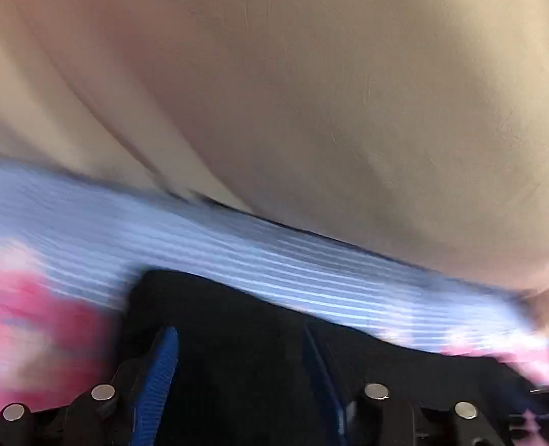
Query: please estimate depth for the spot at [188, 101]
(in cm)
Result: I'd say 15.0 cm.
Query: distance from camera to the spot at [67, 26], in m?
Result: Roughly 0.110 m.
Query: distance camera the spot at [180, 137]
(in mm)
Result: It's about 177 mm away.
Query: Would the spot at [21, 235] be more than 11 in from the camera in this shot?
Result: No
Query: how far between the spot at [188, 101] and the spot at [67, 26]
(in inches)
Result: About 3.1 in apart.
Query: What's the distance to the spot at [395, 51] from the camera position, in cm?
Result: Around 10.8 cm.
